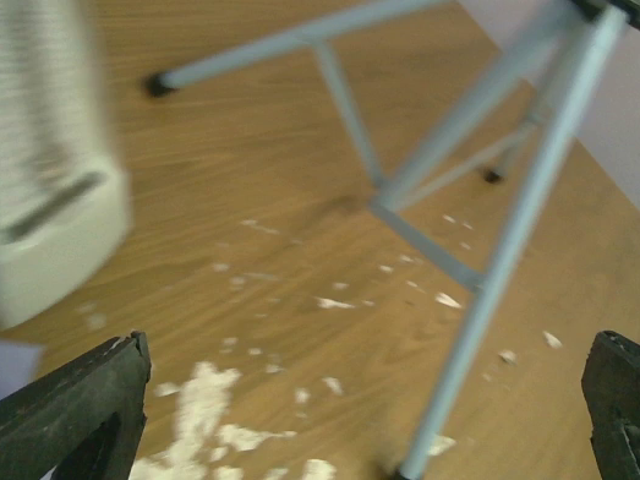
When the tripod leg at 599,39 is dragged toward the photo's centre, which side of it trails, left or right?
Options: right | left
right
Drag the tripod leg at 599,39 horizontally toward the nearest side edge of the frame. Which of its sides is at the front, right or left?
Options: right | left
right
